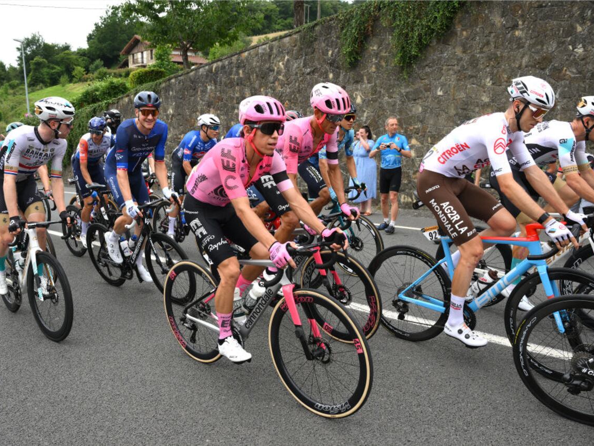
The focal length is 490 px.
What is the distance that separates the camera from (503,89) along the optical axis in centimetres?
1076

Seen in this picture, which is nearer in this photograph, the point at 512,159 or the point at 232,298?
the point at 232,298

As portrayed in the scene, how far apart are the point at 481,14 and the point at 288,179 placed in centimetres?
934

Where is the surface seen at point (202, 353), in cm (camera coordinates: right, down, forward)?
(-77, 107, 402)

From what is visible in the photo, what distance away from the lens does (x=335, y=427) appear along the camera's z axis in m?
3.05

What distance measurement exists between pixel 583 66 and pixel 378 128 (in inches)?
204

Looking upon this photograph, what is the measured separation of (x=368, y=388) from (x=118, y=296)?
155 inches

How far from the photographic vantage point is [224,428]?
10.1 ft

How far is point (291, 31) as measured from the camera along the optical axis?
51.3 ft

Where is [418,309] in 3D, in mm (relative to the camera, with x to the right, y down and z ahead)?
(1076, 765, 4352)

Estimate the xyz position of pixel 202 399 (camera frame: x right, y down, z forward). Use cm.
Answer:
(-66, 124, 344)

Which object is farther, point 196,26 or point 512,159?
point 196,26

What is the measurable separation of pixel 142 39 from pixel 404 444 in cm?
4477

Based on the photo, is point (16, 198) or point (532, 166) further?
point (16, 198)

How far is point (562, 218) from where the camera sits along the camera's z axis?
4.26 metres

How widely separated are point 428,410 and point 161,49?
41246 mm

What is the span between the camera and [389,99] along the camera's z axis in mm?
13088

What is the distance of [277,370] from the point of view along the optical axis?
352 cm

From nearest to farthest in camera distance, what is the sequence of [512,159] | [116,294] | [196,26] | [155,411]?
[155,411] → [512,159] → [116,294] → [196,26]

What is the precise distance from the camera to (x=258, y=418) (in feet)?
10.4

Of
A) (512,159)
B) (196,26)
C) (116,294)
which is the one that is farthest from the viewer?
(196,26)

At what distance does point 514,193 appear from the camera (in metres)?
3.63

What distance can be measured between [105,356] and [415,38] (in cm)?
1072
